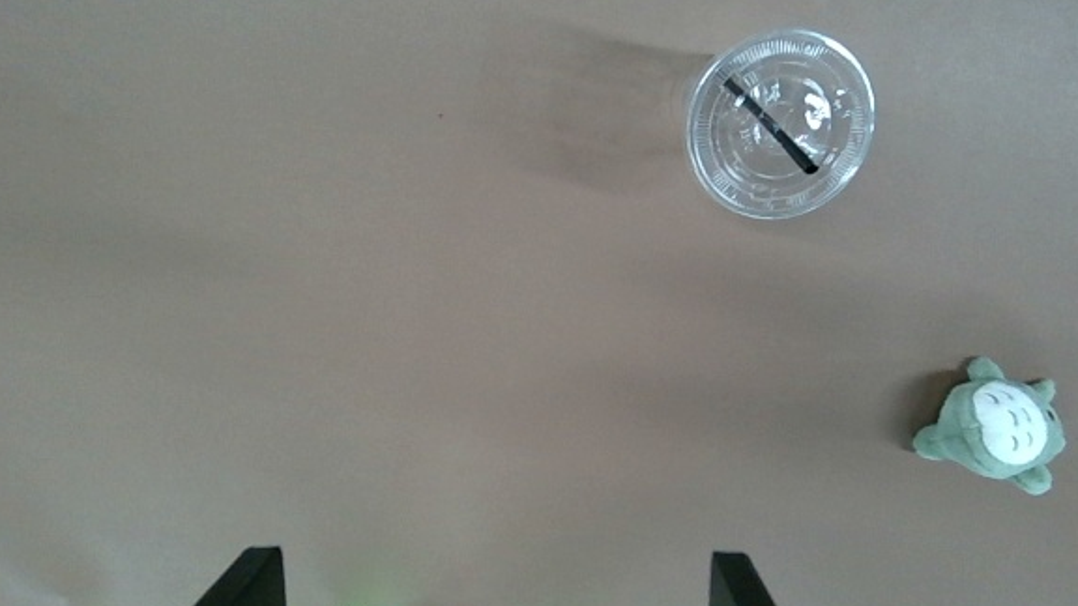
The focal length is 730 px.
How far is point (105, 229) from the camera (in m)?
0.538
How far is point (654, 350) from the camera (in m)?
0.578
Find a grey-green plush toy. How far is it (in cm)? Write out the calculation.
Location: (1000, 429)
Opposite edges: (944, 404), (1064, 445)
Size in the image = √((1064 - 944)² + (445 - 404)²) = 127 px
Actual size ≈ 9.9 cm
Depth = focal length × actual size / size in the image = 730 × 9.9 / 127 = 56.9 cm
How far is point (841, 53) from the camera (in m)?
0.369
